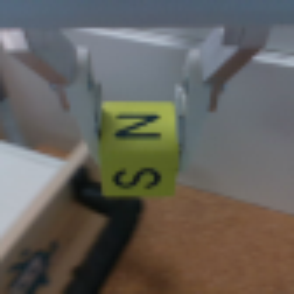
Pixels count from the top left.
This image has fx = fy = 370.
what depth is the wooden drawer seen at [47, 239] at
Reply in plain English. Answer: 0.373 m, roughly.
